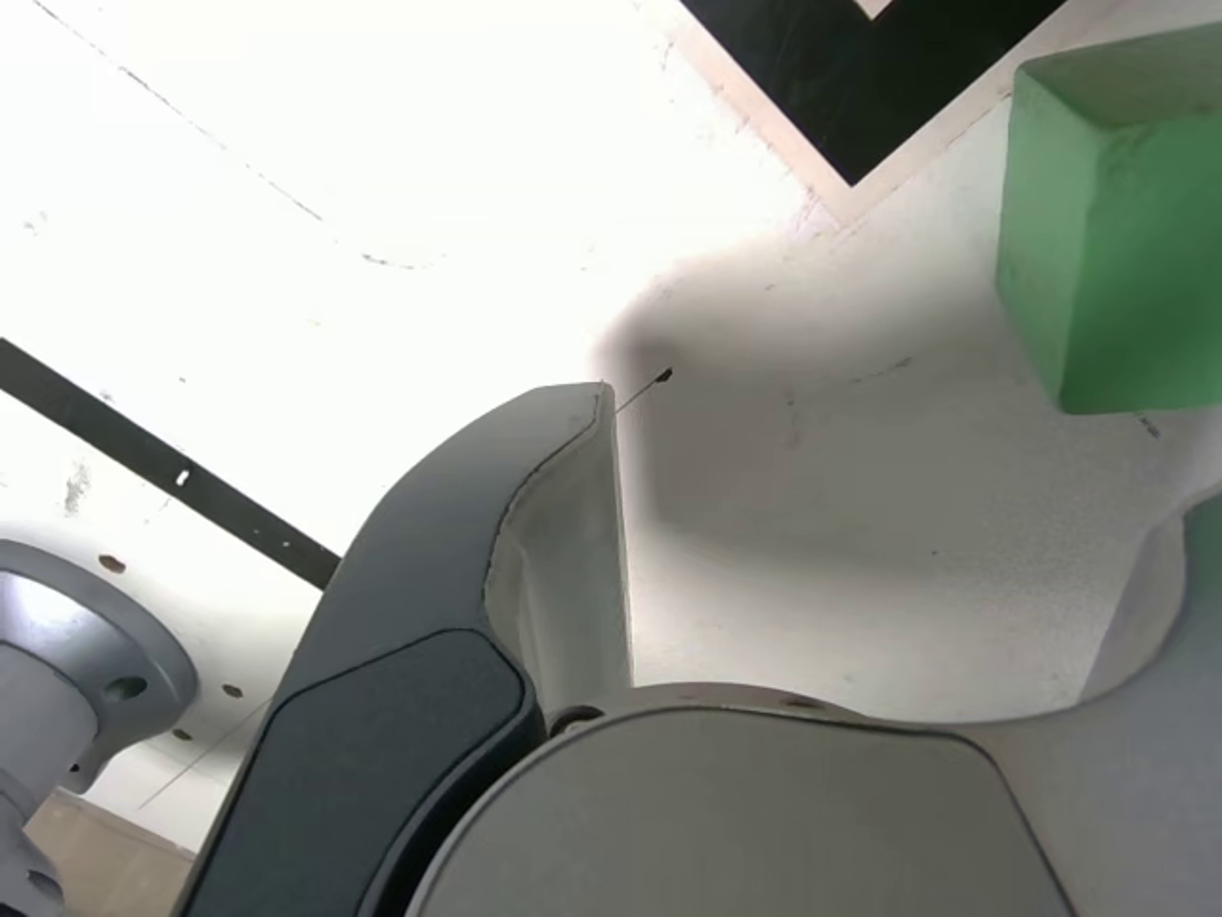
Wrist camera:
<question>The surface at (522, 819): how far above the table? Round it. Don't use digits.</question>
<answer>eleven centimetres</answer>
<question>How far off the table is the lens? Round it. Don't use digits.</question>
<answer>fourteen centimetres</answer>
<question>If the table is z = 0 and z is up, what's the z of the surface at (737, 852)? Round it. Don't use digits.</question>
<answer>eleven centimetres</answer>
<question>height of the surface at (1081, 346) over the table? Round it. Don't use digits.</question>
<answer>four centimetres</answer>
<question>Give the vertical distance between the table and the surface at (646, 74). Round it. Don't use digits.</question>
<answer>zero centimetres</answer>
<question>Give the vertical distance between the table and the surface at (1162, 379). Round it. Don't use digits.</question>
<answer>four centimetres</answer>
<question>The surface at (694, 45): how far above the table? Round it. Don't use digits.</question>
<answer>zero centimetres</answer>
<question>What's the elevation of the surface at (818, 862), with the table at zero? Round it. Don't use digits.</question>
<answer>eleven centimetres</answer>
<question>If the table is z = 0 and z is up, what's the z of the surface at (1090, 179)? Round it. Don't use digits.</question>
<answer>four centimetres</answer>
